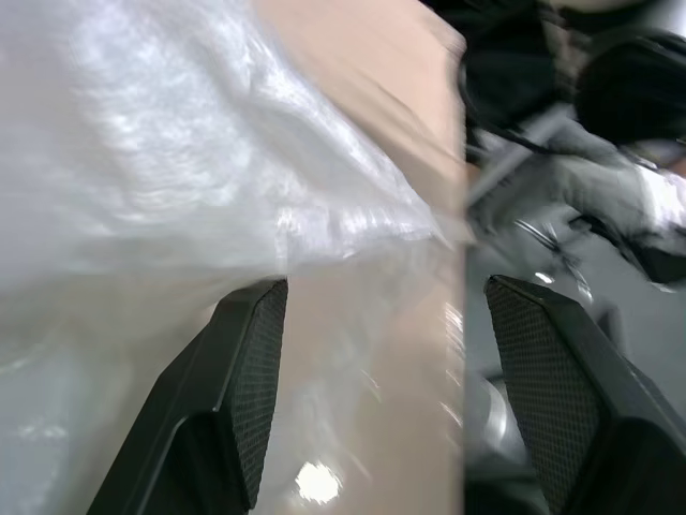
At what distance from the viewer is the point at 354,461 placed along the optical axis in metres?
0.121

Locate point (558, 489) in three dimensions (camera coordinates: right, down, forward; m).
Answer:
(0.034, 0.037, 0.067)

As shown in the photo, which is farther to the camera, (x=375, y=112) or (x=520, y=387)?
(x=375, y=112)

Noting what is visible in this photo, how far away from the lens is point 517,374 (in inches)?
3.28

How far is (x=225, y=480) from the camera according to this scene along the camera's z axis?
0.210 ft

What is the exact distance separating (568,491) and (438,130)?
0.247 m

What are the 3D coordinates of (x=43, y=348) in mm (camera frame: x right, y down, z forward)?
(-54, 16, 75)

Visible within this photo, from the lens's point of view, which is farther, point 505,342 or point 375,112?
point 375,112

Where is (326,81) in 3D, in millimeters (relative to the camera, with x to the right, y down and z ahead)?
(-10, -96, 224)

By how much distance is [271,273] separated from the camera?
100 millimetres

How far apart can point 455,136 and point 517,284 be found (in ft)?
0.708

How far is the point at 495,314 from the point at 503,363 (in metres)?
0.012

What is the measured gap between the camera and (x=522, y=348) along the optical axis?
3.23 inches

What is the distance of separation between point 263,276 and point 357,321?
0.046 m

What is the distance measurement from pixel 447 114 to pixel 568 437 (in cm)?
27.0

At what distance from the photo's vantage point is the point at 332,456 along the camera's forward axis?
0.118 metres

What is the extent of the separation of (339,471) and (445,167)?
0.616ft

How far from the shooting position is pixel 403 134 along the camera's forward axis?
0.816 ft

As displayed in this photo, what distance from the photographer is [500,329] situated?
0.096m

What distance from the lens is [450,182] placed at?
243 mm
